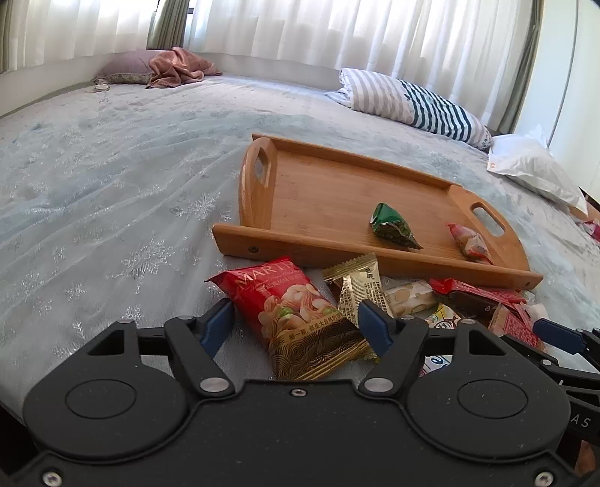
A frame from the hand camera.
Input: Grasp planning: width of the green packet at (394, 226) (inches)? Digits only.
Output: 1.0
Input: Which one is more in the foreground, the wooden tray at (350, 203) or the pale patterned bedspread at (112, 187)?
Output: pale patterned bedspread
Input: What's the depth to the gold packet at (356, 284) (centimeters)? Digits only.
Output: 18.5
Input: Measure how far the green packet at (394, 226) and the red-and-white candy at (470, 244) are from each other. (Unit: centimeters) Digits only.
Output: 10.0
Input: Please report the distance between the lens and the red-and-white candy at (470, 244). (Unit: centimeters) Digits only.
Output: 26.3
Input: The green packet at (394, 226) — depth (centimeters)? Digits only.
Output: 24.8
